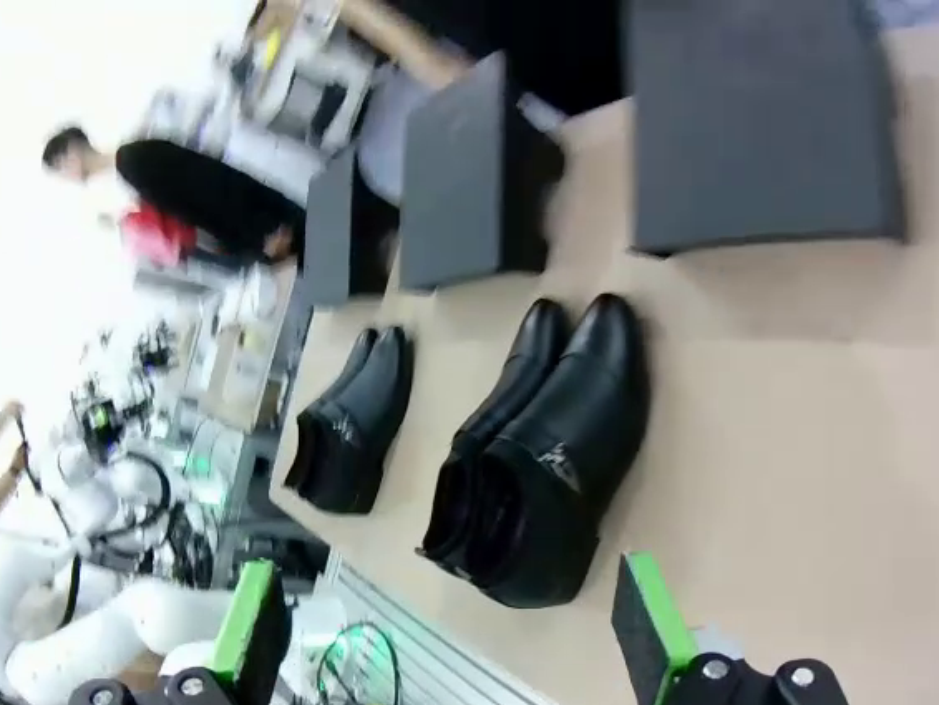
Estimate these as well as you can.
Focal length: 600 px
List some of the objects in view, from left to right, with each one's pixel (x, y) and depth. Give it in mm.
- black leather shoe: [304, 470], 822 mm
- dark gray shoe box: [349, 228], 923 mm
- black leather shoe: [357, 428], 783 mm
- dark gray shoe box: [480, 178], 614 mm
- black leather shoe: [538, 344], 544 mm
- black leather shoe: [553, 473], 444 mm
- dark gray shoe box: [755, 121], 333 mm

